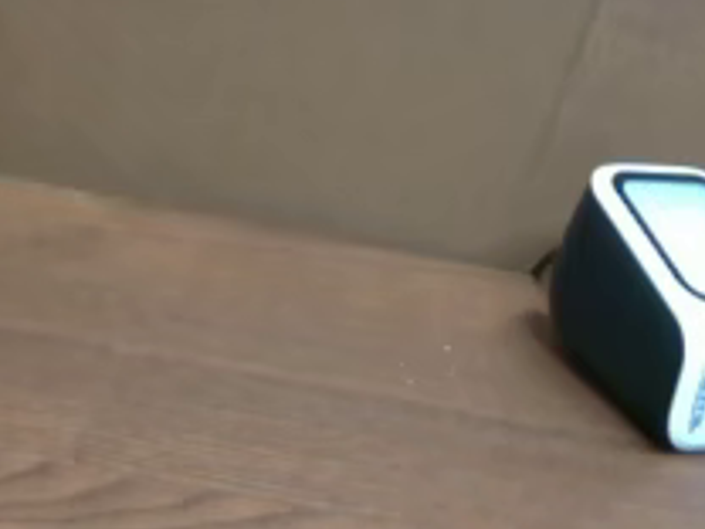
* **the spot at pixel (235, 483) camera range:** 40.4 cm
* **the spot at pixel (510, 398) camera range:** 51.4 cm
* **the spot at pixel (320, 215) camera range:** 63.8 cm
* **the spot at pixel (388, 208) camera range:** 63.8 cm
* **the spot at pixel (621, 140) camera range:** 62.8 cm
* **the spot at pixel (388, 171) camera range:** 62.9 cm
